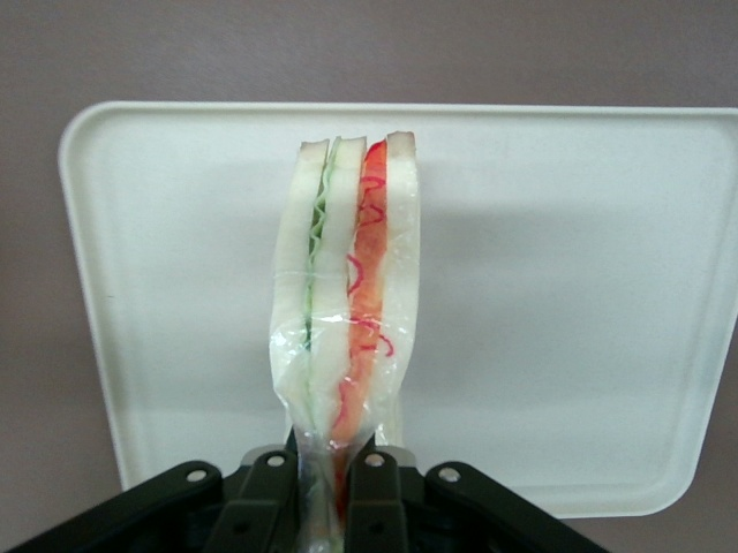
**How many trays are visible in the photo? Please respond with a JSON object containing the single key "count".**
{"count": 1}

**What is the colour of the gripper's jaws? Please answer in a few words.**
Mostly black

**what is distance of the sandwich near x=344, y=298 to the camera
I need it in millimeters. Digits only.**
142

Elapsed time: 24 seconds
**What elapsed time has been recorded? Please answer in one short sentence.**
The recorded elapsed time is 24 seconds.

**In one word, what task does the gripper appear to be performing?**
Grasping

